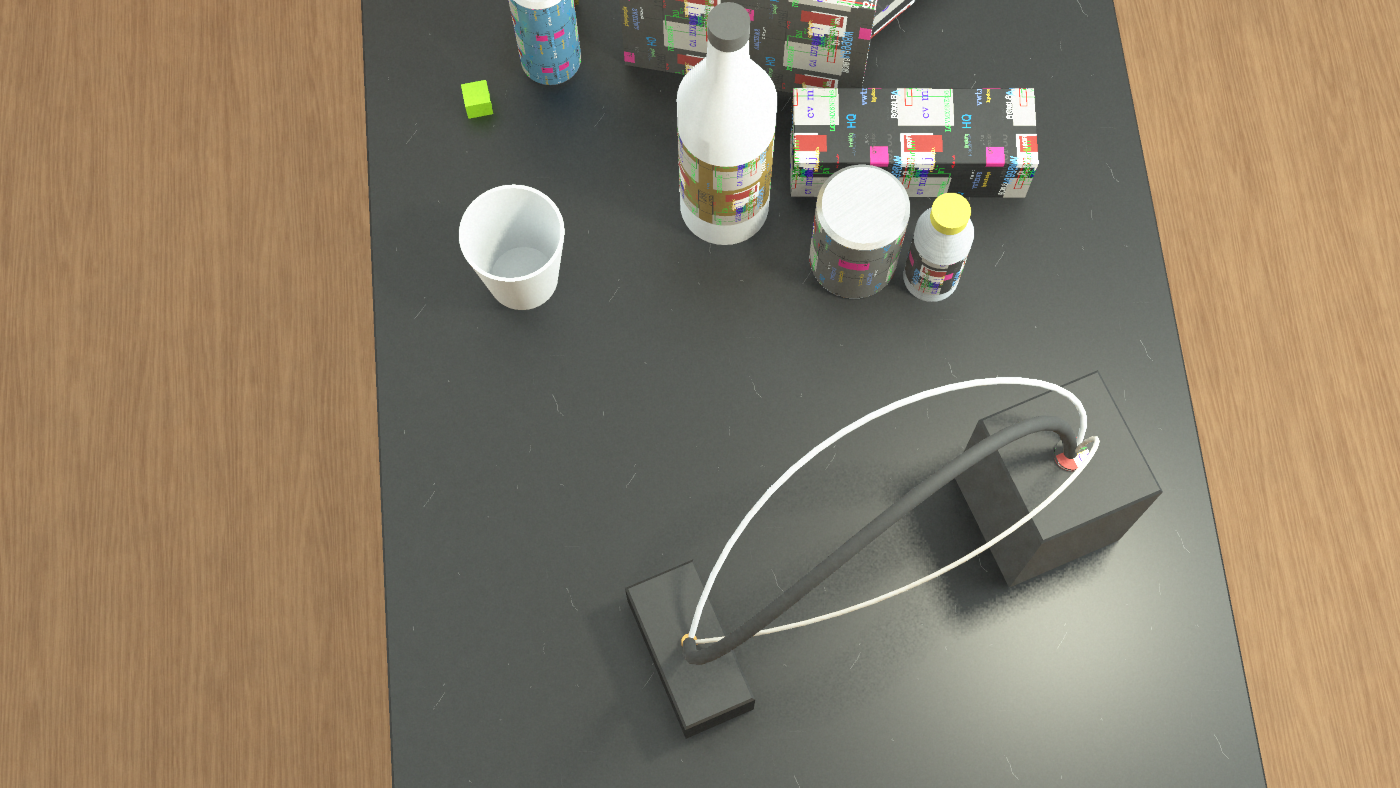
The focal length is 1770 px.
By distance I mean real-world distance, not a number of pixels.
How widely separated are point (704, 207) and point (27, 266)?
1134 mm

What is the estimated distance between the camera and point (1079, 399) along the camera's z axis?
1.304 meters

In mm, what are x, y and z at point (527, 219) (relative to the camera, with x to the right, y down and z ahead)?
(-142, -144, 1460)

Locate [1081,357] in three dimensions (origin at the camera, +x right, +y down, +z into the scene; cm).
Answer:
(31.7, -3.0, 147.1)

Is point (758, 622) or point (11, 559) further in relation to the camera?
point (11, 559)

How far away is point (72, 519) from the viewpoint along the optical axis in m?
2.099

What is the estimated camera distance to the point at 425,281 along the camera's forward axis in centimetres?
149.5

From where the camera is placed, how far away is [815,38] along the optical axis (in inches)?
57.33

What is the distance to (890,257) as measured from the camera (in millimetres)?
1424

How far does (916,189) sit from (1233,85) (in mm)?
951

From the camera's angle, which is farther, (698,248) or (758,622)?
(698,248)

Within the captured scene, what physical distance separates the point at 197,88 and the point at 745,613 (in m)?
1.250

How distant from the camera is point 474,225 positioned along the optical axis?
143.1cm

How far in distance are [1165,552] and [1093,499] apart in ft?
0.562

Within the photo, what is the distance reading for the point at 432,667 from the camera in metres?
1.390

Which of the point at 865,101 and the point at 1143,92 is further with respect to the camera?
the point at 1143,92

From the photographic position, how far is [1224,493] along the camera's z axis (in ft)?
6.906
